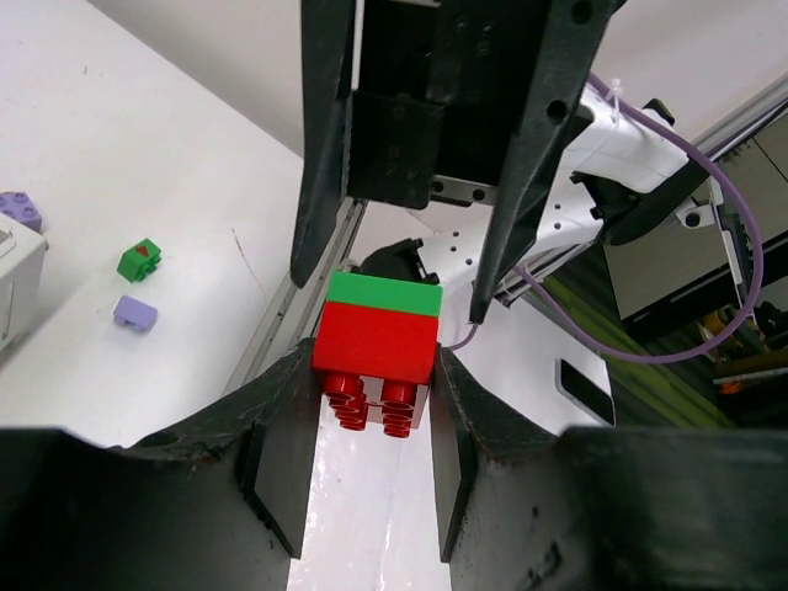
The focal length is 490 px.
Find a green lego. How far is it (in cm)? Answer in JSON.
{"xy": [140, 259], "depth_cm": 46.4}
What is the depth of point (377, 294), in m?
0.134
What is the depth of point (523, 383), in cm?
79.4
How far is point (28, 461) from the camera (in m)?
0.033
